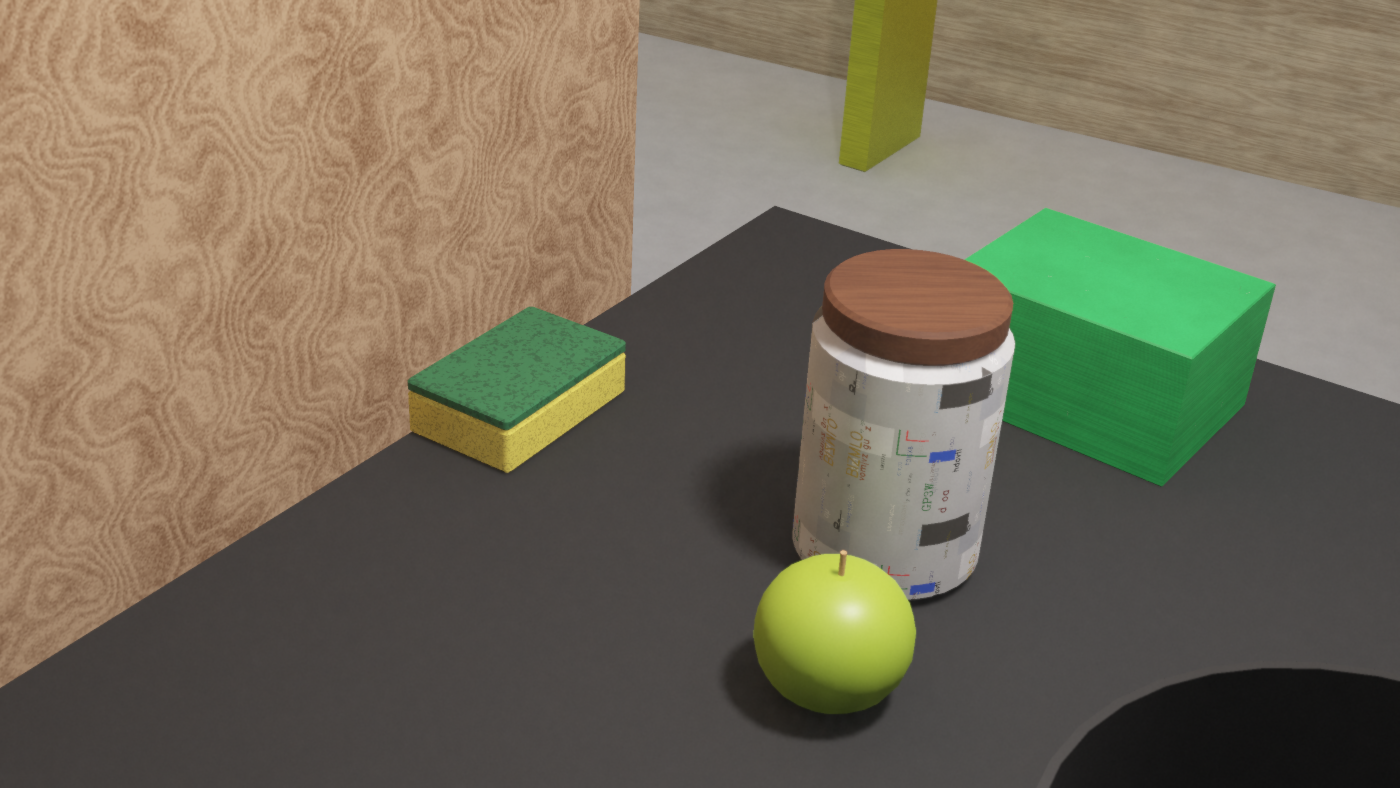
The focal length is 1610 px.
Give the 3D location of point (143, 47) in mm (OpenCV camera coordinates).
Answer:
(-248, -154, 718)

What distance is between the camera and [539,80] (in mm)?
970

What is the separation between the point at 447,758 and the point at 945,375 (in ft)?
0.78

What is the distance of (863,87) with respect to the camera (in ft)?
8.76

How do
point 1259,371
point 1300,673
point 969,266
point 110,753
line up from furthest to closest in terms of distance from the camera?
point 1259,371 → point 969,266 → point 110,753 → point 1300,673

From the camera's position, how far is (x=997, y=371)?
0.64m

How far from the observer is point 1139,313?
30.18 inches

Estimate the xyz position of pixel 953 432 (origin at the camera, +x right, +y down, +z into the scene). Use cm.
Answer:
(10.0, 1.5, 63.7)

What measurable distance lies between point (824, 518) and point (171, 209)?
344 mm

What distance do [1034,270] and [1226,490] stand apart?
0.461 feet

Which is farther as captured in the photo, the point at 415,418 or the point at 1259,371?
the point at 1259,371

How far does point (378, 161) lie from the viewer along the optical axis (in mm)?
873

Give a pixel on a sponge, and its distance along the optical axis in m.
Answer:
(516, 387), 0.762 m

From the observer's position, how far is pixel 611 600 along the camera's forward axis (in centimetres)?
67.7

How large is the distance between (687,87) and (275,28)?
2.31 metres

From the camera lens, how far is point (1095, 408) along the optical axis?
30.52 inches

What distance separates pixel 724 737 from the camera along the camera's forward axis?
610 millimetres

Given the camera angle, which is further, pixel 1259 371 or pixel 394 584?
pixel 1259 371
